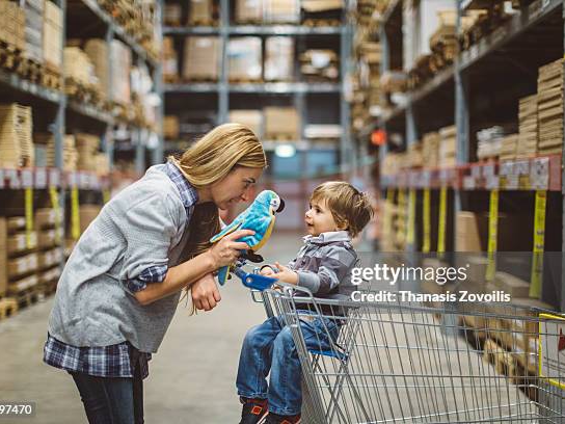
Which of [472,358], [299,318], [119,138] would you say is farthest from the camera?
[119,138]

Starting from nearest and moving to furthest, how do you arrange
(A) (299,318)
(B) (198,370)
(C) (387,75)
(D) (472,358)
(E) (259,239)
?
(E) (259,239), (A) (299,318), (D) (472,358), (B) (198,370), (C) (387,75)

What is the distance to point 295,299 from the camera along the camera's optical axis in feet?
6.94

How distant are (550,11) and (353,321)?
7.20 ft

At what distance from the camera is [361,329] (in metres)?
2.42

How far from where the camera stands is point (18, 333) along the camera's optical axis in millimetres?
5122

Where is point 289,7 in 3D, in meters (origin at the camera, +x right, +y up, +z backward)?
(0.13, 4.05, -14.11)

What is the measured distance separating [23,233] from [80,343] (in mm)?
4582

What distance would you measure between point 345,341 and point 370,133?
983 centimetres

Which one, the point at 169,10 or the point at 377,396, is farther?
the point at 169,10

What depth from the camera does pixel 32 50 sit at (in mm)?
5985

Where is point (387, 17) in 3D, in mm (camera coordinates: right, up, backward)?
(1363, 2518, -9197)

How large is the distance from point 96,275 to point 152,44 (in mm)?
10086

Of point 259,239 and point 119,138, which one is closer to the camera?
point 259,239

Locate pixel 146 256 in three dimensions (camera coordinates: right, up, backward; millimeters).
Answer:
(-360, -117, -1890)

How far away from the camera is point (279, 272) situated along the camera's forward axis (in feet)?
7.45

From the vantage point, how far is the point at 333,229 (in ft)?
8.62

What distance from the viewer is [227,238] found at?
198 cm

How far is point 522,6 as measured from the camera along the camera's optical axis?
4.07m

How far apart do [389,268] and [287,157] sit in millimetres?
12423

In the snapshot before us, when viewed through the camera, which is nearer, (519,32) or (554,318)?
(554,318)

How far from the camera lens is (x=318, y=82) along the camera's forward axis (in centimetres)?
1445

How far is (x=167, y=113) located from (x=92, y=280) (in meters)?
14.1
